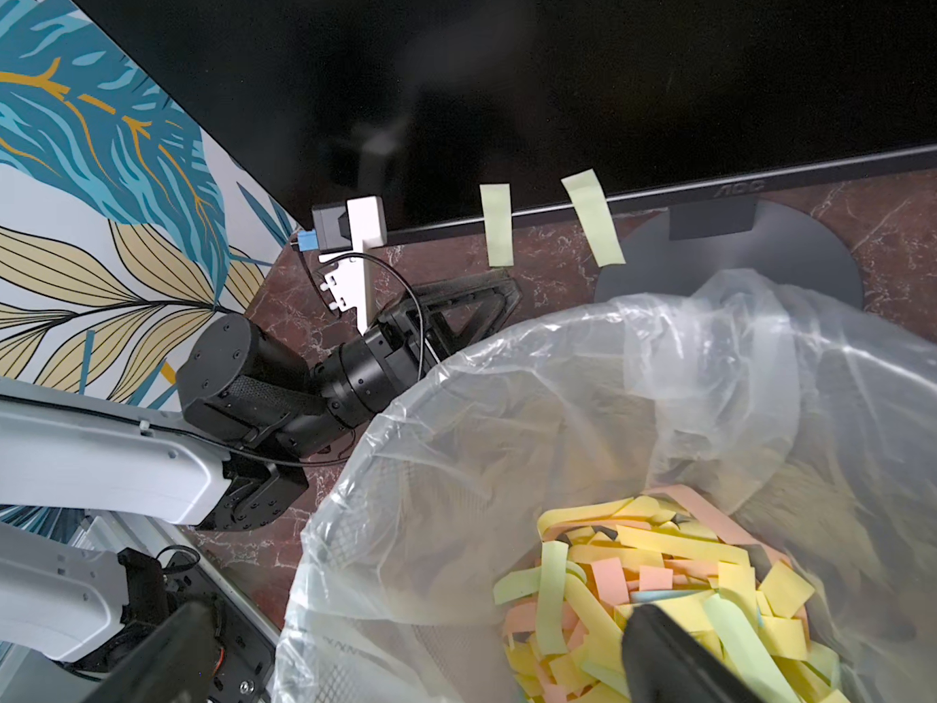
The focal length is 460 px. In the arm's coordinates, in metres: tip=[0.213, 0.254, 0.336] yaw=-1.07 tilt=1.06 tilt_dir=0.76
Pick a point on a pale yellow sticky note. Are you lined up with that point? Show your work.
Pale yellow sticky note: pixel (551, 549)
Where the gripper would land, going straight down: (587, 651)
Offset right in the picture ~ -0.010 m
Offset up in the picture ~ 0.056 m
Picture right, in the arm's axes = (cos(yaw), sin(yaw)) = (cos(-1.07), sin(-1.07)) = (0.480, -0.877)
Picture up, in the arm's axes = (-sin(yaw), cos(yaw)) = (0.877, 0.480)
Move = offset right * picture right + offset up * picture up = -0.010 * (0.480, -0.877) + 0.056 * (0.877, 0.480) = (0.044, 0.036) m
Goal = tip + move = (0.213, 0.254) + (0.044, 0.036) = (0.257, 0.290) m
Length of the move = sqrt(0.044**2 + 0.036**2) = 0.057 m
Lined up (within 0.02 m)? 0.057 >= 0.02, so no
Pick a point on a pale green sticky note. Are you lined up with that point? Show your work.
Pale green sticky note: pixel (583, 183)
Where the gripper would land, going straight down: (587, 651)
Offset right in the picture ~ 0.058 m
Offset up in the picture ~ 0.231 m
Picture right, in the arm's axes = (cos(yaw), sin(yaw)) = (cos(-1.07), sin(-1.07)) = (0.480, -0.877)
Picture up, in the arm's axes = (-sin(yaw), cos(yaw)) = (0.877, 0.480)
Move = offset right * picture right + offset up * picture up = 0.058 * (0.480, -0.877) + 0.231 * (0.877, 0.480) = (0.230, 0.060) m
Goal = tip + move = (0.213, 0.254) + (0.230, 0.060) = (0.443, 0.314) m
Length of the move = sqrt(0.230**2 + 0.060**2) = 0.238 m
Lined up (within 0.02 m)? 0.238 >= 0.02, so no
